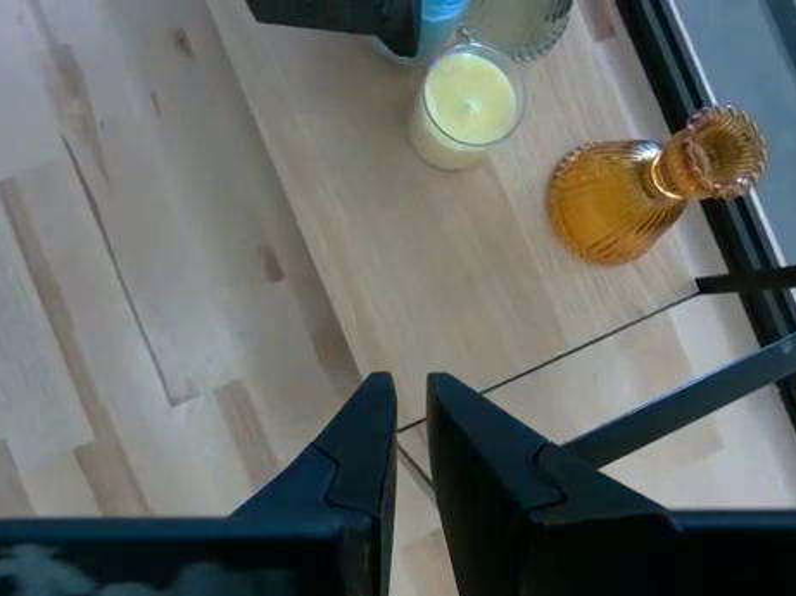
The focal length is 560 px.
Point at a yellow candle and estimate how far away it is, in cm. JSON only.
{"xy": [468, 106], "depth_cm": 26.8}
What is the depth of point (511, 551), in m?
0.063
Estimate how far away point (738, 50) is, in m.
1.362
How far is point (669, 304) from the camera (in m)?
0.314
